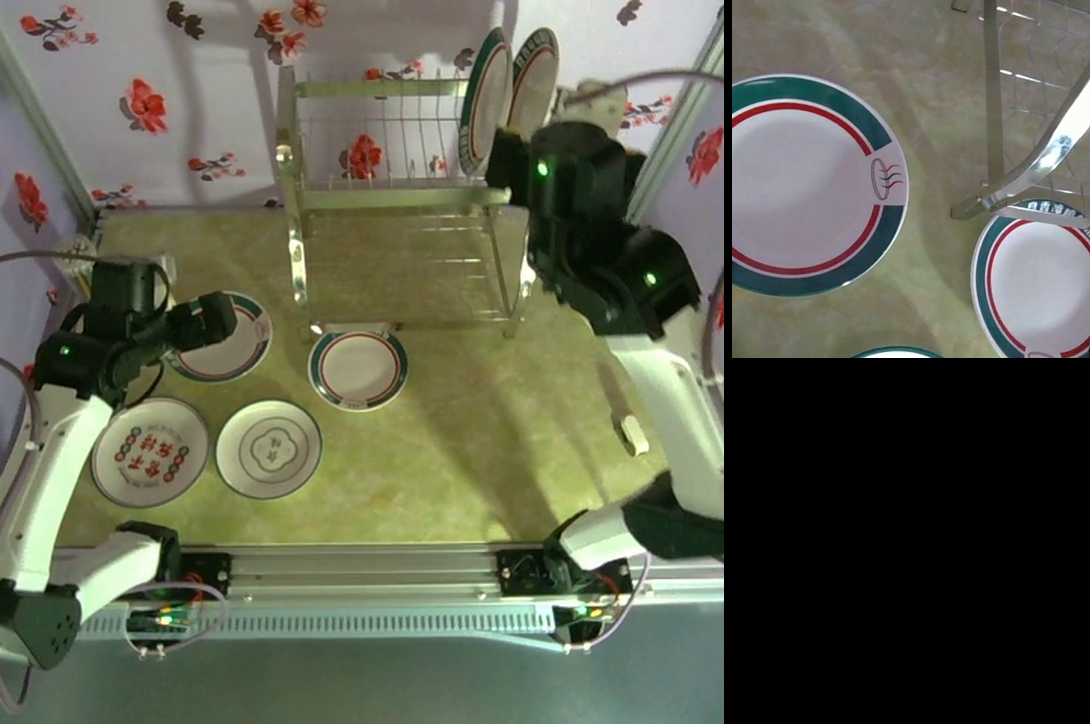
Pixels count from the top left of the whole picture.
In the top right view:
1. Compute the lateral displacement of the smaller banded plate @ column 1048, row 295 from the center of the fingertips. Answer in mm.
Around 146 mm right.
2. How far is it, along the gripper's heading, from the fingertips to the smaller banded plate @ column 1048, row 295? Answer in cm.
Around 23.2 cm to go.
